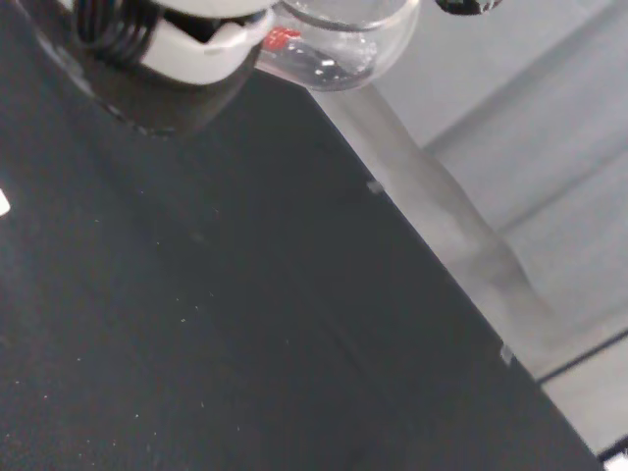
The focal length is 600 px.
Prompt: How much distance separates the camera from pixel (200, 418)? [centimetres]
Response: 40

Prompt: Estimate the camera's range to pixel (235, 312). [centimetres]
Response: 49

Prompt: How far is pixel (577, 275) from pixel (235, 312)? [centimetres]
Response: 73

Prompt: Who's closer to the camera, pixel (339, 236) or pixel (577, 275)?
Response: pixel (339, 236)

